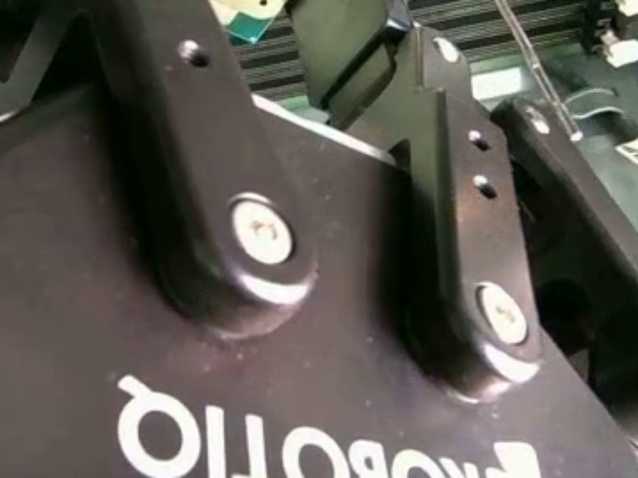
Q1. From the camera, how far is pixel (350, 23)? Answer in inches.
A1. ~5.8 inches

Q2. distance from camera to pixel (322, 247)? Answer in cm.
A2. ~8.4 centimetres

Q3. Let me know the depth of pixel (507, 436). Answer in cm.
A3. ~8.5 centimetres

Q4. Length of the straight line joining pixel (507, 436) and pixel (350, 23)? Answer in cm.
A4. ~9.2 centimetres

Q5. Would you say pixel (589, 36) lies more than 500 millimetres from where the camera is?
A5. no

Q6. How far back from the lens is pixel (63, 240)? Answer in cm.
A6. ~6.5 centimetres

